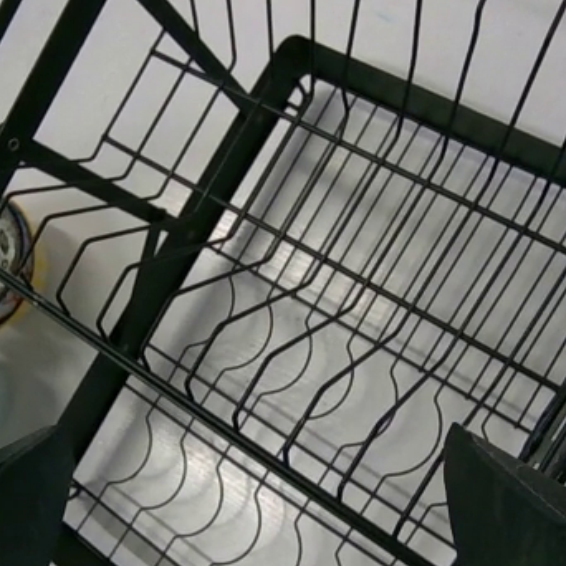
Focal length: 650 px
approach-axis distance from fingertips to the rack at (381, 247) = 0.280 metres
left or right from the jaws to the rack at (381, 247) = Right
